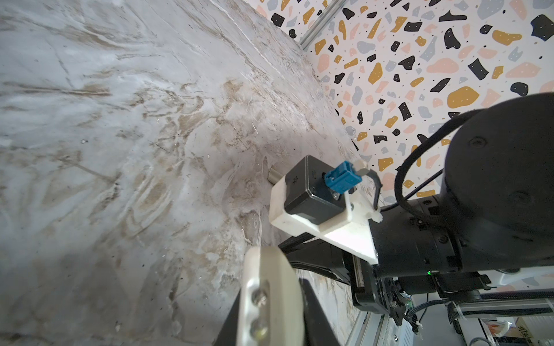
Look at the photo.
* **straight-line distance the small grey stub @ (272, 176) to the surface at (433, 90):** 63.8cm.
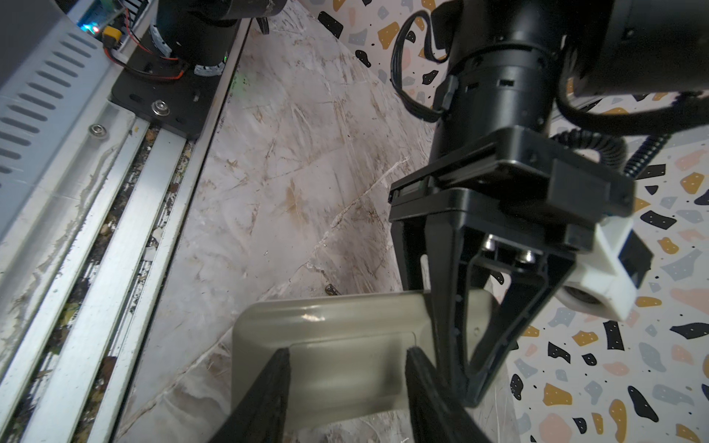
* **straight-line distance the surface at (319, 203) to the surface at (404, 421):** 29.8cm.
